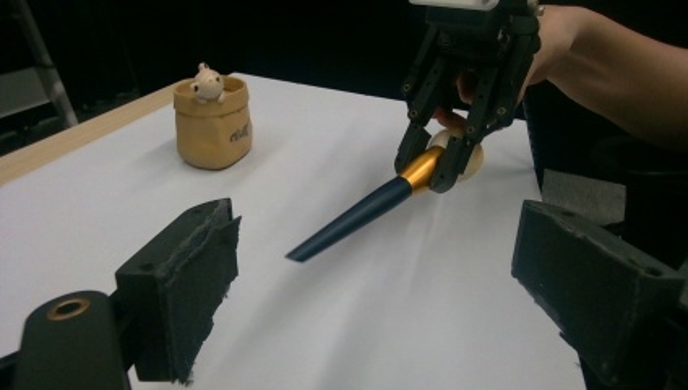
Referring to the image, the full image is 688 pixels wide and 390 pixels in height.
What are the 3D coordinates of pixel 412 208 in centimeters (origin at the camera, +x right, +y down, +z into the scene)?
(6.8, 1.3, 34.7)

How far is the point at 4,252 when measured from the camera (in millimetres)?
268

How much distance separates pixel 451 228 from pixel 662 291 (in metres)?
0.267

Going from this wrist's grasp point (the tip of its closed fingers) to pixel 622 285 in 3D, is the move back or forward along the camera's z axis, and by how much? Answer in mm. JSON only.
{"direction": "back", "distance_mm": 46}

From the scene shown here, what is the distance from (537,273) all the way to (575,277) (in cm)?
1.2

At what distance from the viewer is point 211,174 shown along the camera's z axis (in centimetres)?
36.9

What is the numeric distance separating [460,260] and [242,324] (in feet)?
0.582

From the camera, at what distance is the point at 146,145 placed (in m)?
0.407

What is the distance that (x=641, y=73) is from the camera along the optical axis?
1.020 feet

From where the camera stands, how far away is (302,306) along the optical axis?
9.76 inches

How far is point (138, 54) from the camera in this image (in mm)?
1440

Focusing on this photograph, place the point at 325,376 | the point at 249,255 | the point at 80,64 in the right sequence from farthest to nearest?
the point at 80,64 > the point at 249,255 > the point at 325,376

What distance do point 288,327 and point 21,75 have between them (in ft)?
5.680

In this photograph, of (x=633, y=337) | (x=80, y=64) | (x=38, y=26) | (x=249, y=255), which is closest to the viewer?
(x=633, y=337)

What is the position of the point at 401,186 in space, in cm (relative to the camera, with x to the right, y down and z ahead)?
(3.8, -0.6, 23.6)

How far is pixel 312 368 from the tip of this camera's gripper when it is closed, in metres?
0.142

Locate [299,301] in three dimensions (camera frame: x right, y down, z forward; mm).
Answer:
(-32, 76, 251)

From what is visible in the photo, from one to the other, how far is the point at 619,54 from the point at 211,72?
1.187ft

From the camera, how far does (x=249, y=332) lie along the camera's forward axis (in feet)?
0.750

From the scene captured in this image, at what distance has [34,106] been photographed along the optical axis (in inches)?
56.14

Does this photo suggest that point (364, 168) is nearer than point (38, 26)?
Yes

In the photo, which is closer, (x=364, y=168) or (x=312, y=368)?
(x=312, y=368)

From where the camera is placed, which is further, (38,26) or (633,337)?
(38,26)

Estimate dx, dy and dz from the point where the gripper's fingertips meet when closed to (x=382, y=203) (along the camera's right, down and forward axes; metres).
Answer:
(0.015, -0.002, 0.116)

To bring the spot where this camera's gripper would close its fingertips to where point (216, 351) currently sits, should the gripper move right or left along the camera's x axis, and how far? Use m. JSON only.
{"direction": "left", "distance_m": 0.088}

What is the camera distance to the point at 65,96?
1462mm

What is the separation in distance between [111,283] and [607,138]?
52.7 centimetres
